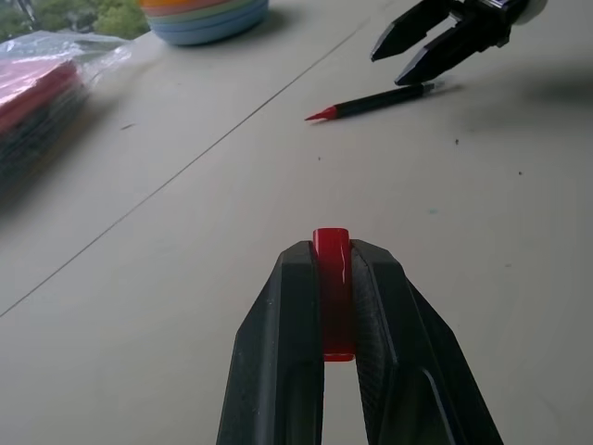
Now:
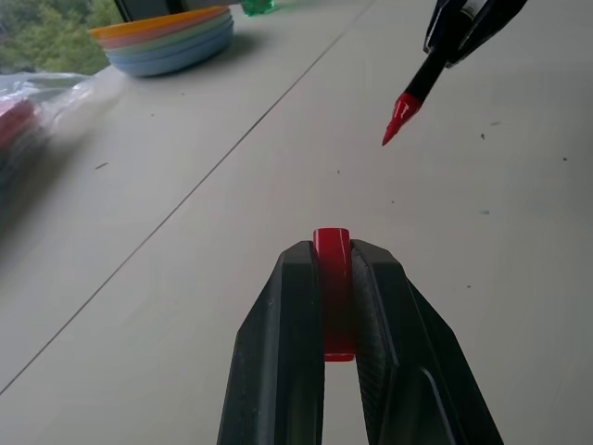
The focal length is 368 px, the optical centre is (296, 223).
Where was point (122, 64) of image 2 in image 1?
[161, 32]
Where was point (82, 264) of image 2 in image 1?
[93, 212]
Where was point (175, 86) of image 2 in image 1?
[206, 57]
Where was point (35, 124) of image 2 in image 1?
[77, 83]
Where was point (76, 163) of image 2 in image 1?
[106, 122]
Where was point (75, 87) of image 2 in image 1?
[116, 51]
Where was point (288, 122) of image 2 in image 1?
[292, 107]
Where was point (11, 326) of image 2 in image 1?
[33, 254]
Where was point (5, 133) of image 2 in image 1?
[48, 90]
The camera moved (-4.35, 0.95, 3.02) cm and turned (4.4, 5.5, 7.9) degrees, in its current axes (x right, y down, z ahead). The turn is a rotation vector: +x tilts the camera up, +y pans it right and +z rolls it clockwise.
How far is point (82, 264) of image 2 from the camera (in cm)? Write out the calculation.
Same point in image 1: (93, 212)
Lens distortion: small
Corrected for the turn = (93, 212) rotated by (-4.4, -5.5, -7.9) degrees = (46, 273)
Disparity in x = 46 − 82 = -36 px
Pixels from centre = 46 − 296 = -250 px
Depth = (focal length × move right − pixels from centre × move ahead) ÷ disparity = (368 × (-4.35) − (-250) × 3.02) ÷ (-36) = (-1600.8 − (-755)) ÷ (-36) = -845.8 ÷ (-36) = 23.5 cm
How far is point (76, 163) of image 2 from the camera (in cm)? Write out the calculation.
Same point in image 1: (106, 122)
Lens distortion: small
Corrected for the turn = (106, 122) rotated by (-4.4, -5.5, -7.9) degrees = (51, 177)
Disparity in x = 51 − 76 = -25 px
Pixels from centre = 51 − 296 = -245 px
Depth = (focal length × move right − pixels from centre × move ahead) ÷ disparity = (368 × (-4.35) − (-245) × 3.02) ÷ (-25) = (-1600.8 − (-739.9)) ÷ (-25) = -860.9 ÷ (-25) = 34.4 cm
